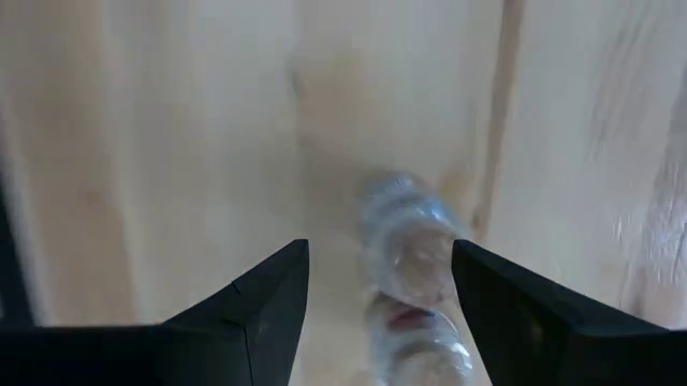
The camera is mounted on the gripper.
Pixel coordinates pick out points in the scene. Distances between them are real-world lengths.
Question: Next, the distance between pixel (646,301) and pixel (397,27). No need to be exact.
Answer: 20 centimetres

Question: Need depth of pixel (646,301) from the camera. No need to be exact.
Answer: 19 centimetres

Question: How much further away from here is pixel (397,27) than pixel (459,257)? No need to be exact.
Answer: 6 centimetres

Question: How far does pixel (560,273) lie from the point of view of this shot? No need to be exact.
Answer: 19 centimetres

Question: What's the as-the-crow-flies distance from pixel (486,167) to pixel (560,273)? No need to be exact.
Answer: 7 centimetres

